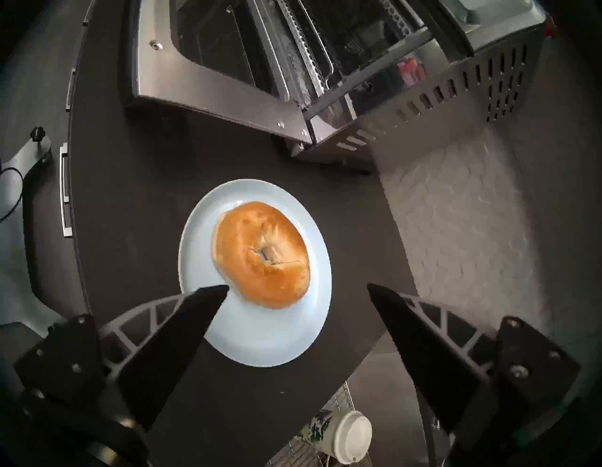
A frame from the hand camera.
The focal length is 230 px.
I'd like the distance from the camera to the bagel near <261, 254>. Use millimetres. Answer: 204 millimetres.
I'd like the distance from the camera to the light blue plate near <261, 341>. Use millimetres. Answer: 209 millimetres.
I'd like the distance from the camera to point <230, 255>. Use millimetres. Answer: 184 millimetres.
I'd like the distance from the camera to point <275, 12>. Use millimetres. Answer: 355 millimetres.
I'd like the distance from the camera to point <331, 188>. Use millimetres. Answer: 390 millimetres.
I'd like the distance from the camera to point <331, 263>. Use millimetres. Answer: 331 millimetres.
